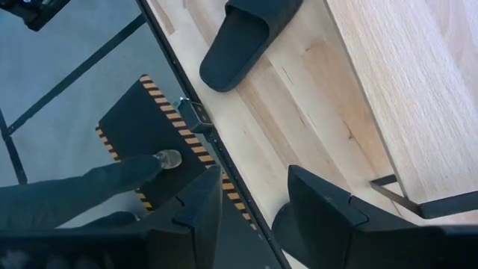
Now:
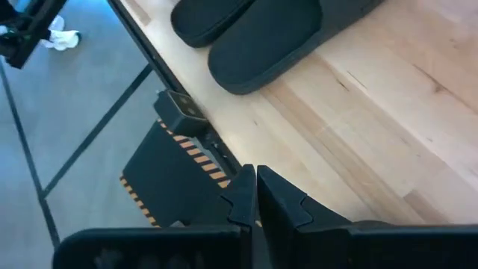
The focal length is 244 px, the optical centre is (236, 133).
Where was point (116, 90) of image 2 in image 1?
[98, 39]
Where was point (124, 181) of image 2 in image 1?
[99, 131]
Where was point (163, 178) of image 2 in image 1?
[139, 135]
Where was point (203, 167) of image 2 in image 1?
[179, 131]
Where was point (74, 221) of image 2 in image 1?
[43, 162]
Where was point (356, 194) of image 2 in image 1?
hidden
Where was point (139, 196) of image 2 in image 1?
[114, 148]
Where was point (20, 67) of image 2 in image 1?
[37, 30]
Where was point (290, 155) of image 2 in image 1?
[262, 157]
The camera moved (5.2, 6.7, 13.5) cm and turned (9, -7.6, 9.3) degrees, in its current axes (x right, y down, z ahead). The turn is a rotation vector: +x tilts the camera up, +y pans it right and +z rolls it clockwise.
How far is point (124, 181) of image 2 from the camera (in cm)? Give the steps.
In image 1: (99, 131)
Lens distortion: small
With the camera's turn undone = (99, 131) rotated by (-9, 7.6, -9.3) degrees = (141, 187)
Parallax in x = 141 - 124 = 17 px
Pixels from centre = 141 - 236 = -95 px
Depth = (focal length × move right - pixels from centre × move ahead) / parallax = (244 × 5.2 - (-95) × 13.5) / 17 = (1268.8 - (-1282.5)) / 17 = 2551.3 / 17 = 150.1 cm
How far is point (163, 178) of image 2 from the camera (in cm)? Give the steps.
In image 1: (139, 135)
Lens distortion: small
With the camera's turn undone = (139, 135) rotated by (-9, 7.6, -9.3) degrees = (178, 186)
Parallax in x = 178 - 163 = 15 px
Pixels from centre = 178 - 236 = -58 px
Depth = (focal length × move right - pixels from centre × move ahead) / parallax = (244 × 5.2 - (-58) × 13.5) / 15 = (1268.8 - (-783)) / 15 = 2051.8 / 15 = 136.8 cm
